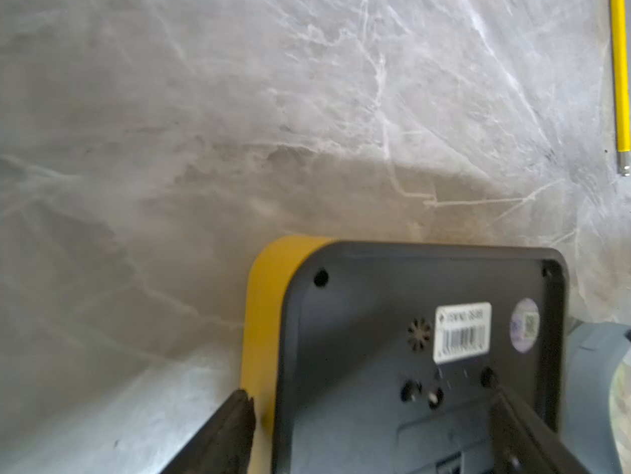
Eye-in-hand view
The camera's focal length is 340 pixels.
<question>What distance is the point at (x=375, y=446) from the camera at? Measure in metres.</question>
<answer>0.112 metres</answer>
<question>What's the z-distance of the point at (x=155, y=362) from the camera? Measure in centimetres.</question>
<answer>11.9 centimetres</answer>
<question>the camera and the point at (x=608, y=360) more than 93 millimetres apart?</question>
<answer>yes</answer>
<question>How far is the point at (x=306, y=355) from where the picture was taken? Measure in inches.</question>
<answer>4.0 inches</answer>
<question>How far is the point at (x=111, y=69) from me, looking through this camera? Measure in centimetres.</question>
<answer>10.9 centimetres</answer>
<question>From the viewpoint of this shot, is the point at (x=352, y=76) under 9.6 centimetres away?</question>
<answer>no</answer>
